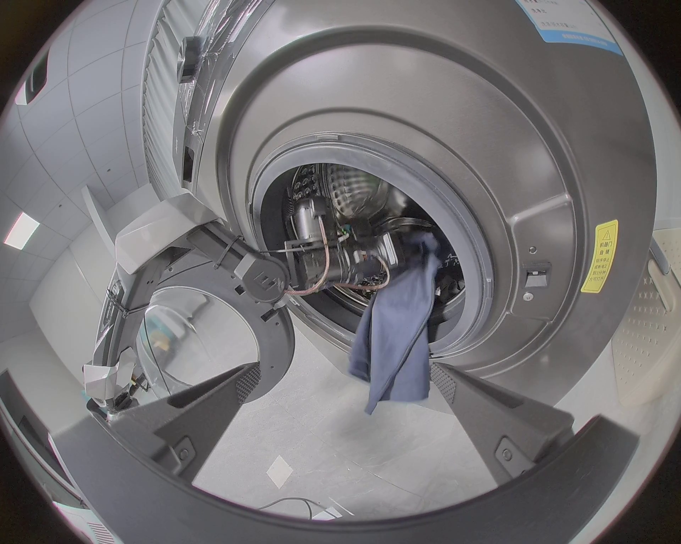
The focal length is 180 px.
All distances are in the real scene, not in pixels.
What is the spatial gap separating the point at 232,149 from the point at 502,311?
33.0 cm

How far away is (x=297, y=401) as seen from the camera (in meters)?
0.63

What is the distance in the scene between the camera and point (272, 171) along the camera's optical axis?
6.38 inches

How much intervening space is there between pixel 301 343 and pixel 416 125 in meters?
1.00

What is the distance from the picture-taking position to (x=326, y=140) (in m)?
0.12

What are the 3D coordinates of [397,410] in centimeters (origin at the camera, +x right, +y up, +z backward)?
(16.4, -40.2, -44.3)

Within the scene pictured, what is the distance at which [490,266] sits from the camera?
0.355 ft

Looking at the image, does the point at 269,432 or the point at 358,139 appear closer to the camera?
the point at 358,139

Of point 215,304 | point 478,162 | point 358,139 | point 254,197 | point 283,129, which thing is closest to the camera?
point 478,162

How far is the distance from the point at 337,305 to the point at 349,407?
407mm

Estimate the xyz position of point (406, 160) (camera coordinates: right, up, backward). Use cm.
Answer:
(4.0, 6.9, -10.0)

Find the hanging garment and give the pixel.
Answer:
[397,333]

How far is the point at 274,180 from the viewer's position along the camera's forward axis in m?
0.17

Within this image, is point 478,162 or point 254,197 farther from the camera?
point 254,197

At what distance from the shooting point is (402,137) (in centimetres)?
9.4

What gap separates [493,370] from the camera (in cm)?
17.2

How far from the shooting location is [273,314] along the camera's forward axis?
0.35m

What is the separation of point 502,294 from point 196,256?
42.6 cm
